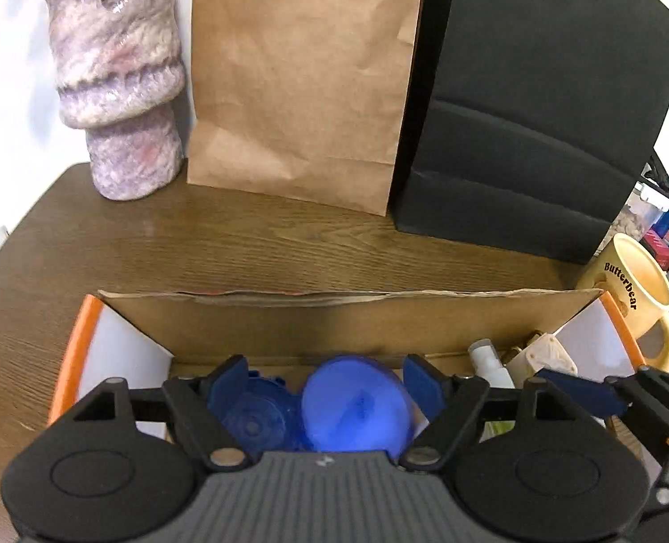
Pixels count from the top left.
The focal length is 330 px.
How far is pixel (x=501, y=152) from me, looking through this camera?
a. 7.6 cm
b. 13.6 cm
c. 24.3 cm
c
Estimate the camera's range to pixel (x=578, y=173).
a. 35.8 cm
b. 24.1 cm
b
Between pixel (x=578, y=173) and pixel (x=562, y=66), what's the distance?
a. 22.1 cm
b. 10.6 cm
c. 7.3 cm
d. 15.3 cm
b
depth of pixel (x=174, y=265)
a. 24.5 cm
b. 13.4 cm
a
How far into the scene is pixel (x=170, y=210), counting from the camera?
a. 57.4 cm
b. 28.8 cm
b
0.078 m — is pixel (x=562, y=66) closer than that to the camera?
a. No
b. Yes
a
